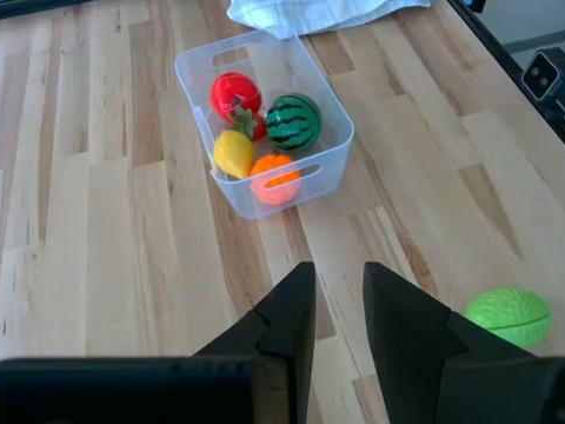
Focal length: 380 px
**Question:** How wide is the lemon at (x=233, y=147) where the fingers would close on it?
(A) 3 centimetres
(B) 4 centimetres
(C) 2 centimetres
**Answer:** (B)

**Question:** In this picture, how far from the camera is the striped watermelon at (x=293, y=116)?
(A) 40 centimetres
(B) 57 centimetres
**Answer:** (A)

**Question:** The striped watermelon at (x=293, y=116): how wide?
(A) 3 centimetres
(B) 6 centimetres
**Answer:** (B)

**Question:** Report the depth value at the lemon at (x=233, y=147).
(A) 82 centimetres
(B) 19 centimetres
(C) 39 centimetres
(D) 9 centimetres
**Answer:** (C)

